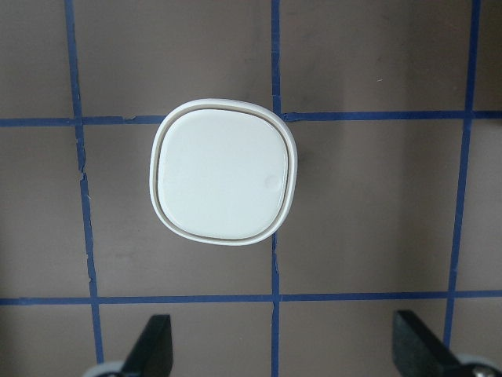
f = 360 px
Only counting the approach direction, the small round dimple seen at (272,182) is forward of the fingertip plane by 16.5cm.
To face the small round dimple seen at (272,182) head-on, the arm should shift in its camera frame up.
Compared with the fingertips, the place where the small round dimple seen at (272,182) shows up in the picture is higher.
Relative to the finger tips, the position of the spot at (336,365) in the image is lower.
